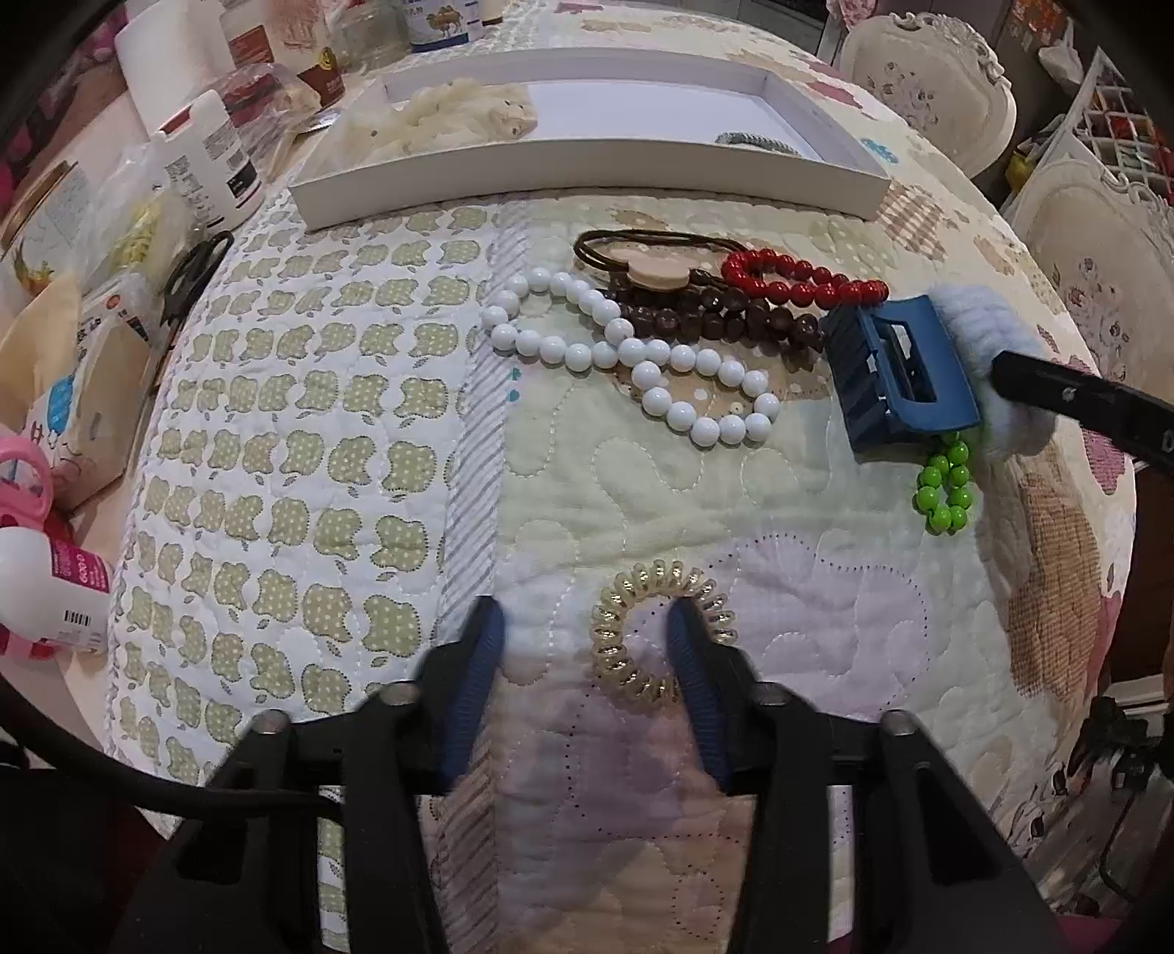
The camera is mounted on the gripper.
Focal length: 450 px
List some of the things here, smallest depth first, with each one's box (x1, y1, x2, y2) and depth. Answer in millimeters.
gold spiral hair tie: [591, 559, 737, 706]; 121 mm
green bead bracelet: [913, 432, 974, 535]; 136 mm
blue hair claw clip: [821, 296, 980, 453]; 137 mm
white bead necklace: [481, 268, 780, 448]; 148 mm
red bead bracelet: [721, 249, 889, 310]; 170 mm

